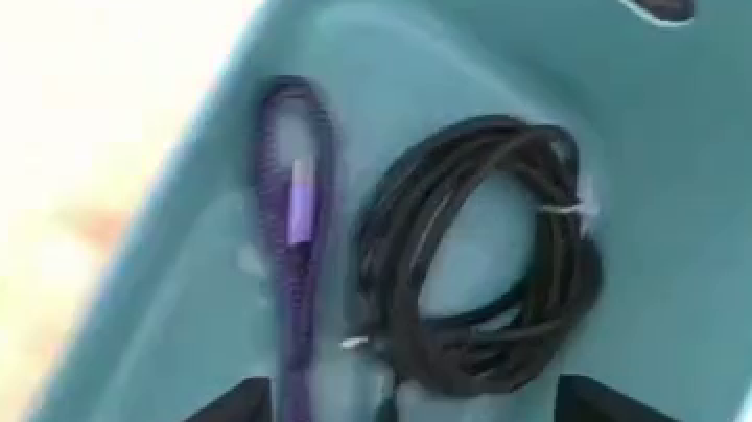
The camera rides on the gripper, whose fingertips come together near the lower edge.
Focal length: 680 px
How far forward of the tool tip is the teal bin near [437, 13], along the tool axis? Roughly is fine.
Roughly 0.12 m
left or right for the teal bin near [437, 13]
Right
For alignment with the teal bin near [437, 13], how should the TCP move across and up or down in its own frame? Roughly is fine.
0.02 m right, 0.06 m up
